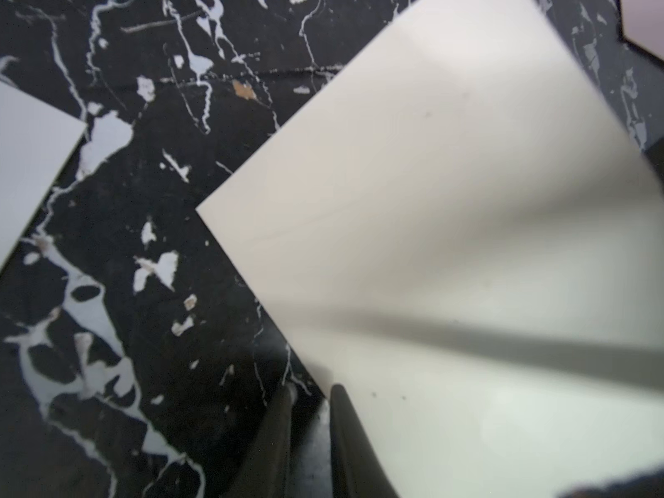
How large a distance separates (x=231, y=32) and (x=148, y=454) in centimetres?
13.9

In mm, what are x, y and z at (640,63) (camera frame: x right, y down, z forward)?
(224, -127, 218)

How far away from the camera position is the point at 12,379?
71 mm

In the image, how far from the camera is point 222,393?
3.57 inches

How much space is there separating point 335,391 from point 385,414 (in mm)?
28

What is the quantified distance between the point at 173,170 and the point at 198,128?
17mm

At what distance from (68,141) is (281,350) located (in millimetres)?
93

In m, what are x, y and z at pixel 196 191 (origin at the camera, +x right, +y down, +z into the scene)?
(-0.047, -0.019, 0.093)

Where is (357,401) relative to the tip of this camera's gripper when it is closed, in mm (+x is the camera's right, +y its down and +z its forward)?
(16, 4, 9)

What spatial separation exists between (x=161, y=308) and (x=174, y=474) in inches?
1.88

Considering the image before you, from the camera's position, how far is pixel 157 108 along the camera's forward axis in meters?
0.090

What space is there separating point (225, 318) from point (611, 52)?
29.5 cm

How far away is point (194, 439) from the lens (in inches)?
3.40

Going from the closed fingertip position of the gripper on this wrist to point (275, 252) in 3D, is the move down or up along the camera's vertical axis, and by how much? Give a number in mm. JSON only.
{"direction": "up", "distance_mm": 47}

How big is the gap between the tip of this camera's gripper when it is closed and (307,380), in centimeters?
0.7

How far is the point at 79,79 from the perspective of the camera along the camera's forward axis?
0.082m

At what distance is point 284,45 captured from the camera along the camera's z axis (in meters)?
0.111

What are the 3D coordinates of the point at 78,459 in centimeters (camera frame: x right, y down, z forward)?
(-7.2, 5.6, 7.5)

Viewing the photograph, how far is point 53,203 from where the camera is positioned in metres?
0.077

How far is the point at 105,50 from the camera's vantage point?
0.086m

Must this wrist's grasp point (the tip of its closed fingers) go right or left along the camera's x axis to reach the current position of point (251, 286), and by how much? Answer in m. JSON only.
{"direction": "left", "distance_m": 0.022}

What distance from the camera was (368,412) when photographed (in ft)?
0.345
